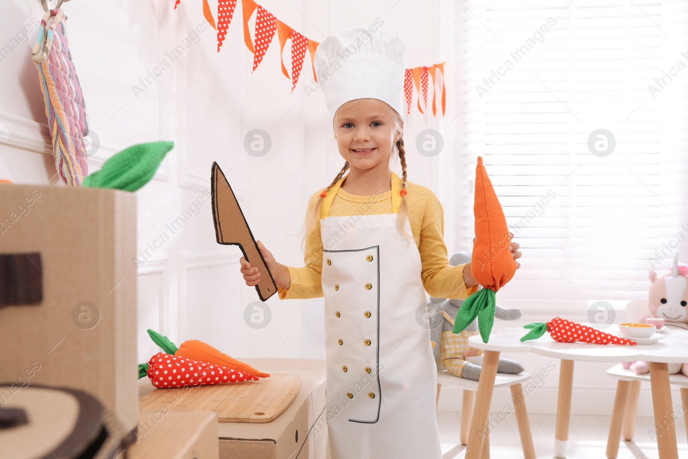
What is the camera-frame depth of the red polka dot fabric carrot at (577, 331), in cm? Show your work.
Edges: (520, 339), (636, 342)
Physical size parallel to the image plane ~ 37.0 cm
Size in pixels = sqrt((636 - 520)**2 + (342 - 339)**2) = 116 px
Focal length ~ 470 px
Distance from the camera = focal length * physical size / size in pixels = 470 * 37.0 / 116 = 149.9 cm
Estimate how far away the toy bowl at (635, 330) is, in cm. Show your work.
Edges: (619, 328), (655, 330)
Physical size parallel to the image plane ~ 11.3 cm
Size in pixels = sqrt((655 - 619)**2 + (330 - 328)**2) = 36 px
Distance from the camera = focal length * physical size / size in pixels = 470 * 11.3 / 36 = 147.5 cm
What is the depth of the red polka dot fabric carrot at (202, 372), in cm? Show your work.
Edges: (146, 375), (257, 376)
Physical size parallel to the image plane ~ 22.6 cm
Size in pixels = sqrt((257 - 146)**2 + (376 - 375)**2) = 111 px
Distance from the camera = focal length * physical size / size in pixels = 470 * 22.6 / 111 = 95.7 cm
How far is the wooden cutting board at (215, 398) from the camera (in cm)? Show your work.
Edges: (140, 410), (299, 390)
Physical size parallel to the image plane ~ 30.3 cm
Size in pixels = sqrt((299 - 140)**2 + (410 - 390)**2) = 160 px
Distance from the camera = focal length * physical size / size in pixels = 470 * 30.3 / 160 = 89.0 cm
